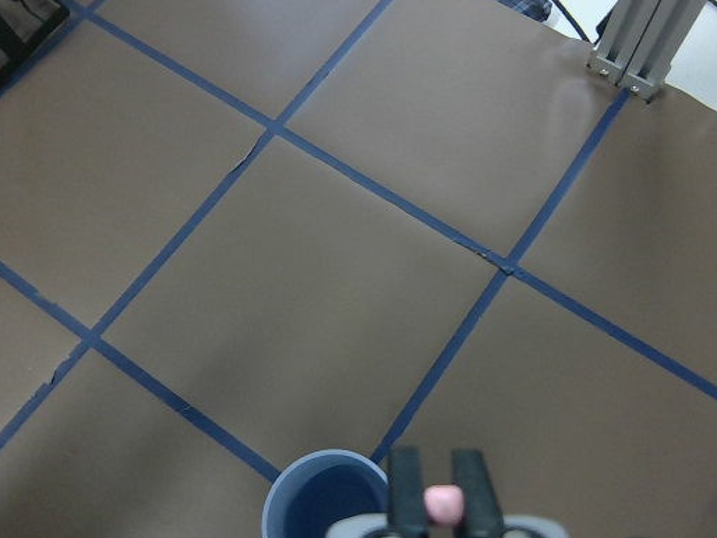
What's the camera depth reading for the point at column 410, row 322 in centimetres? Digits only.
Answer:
51.6
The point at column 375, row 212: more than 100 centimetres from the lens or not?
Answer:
no
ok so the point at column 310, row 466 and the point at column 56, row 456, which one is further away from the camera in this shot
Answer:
point at column 56, row 456
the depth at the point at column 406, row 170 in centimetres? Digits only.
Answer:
56.6
